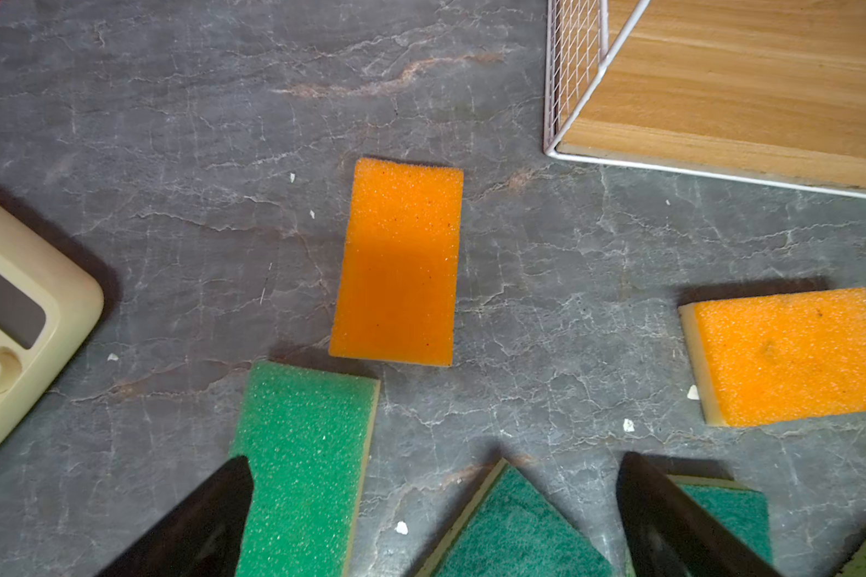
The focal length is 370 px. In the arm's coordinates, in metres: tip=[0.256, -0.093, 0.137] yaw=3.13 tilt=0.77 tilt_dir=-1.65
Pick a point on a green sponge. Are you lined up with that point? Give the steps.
Green sponge: pixel (512, 549)
Spot straight below the gripper: (416, 427)
Offset right in the picture ~ 0.049 m
Offset up in the picture ~ -0.052 m
Picture right, in the arm's axes = (cos(yaw), sin(yaw)) = (cos(3.13), sin(3.13)) = (-1.000, 0.012)
Picture up, in the arm's axes = (-sin(yaw), cos(yaw)) = (-0.012, -1.000)
Move = offset right * picture right + offset up * picture up = 0.049 * (-1.000, 0.012) + (-0.052) * (-0.012, -1.000) = (-0.048, 0.053) m
Goal = tip + move = (0.256, -0.093) + (-0.048, 0.053) = (0.208, -0.040) m
Length of the move = sqrt((-0.048)**2 + 0.053**2) = 0.072 m
Lined up (within 0.02 m)? 0.072 >= 0.02, so no
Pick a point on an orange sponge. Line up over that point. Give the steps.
Orange sponge: pixel (395, 306)
Spot straight below the gripper: (416, 427)
Offset right in the picture ~ -0.013 m
Offset up in the picture ~ 0.063 m
Picture right, in the arm's axes = (cos(yaw), sin(yaw)) = (cos(3.13), sin(3.13)) = (-1.000, 0.012)
Picture up, in the arm's axes = (-sin(yaw), cos(yaw)) = (-0.012, -1.000)
Move = offset right * picture right + offset up * picture up = -0.013 * (-1.000, 0.012) + 0.063 * (-0.012, -1.000) = (0.012, -0.063) m
Goal = tip + move = (0.256, -0.093) + (0.012, -0.063) = (0.268, -0.156) m
Length of the move = sqrt(0.012**2 + (-0.063)**2) = 0.064 m
Lined up already (within 0.02 m)? 0.064 >= 0.02, so no
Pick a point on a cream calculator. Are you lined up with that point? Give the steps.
Cream calculator: pixel (4, 302)
Spot straight below the gripper: (416, 427)
Offset right in the picture ~ -0.222 m
Offset up in the picture ~ 0.063 m
Picture right, in the arm's axes = (cos(yaw), sin(yaw)) = (cos(3.13), sin(3.13)) = (-1.000, 0.012)
Picture up, in the arm's axes = (-sin(yaw), cos(yaw)) = (-0.012, -1.000)
Move = offset right * picture right + offset up * picture up = -0.222 * (-1.000, 0.012) + 0.063 * (-0.012, -1.000) = (0.221, -0.066) m
Goal = tip + move = (0.256, -0.093) + (0.221, -0.066) = (0.477, -0.159) m
Length of the move = sqrt(0.221**2 + (-0.066)**2) = 0.231 m
Lined up (within 0.02 m)? 0.231 >= 0.02, so no
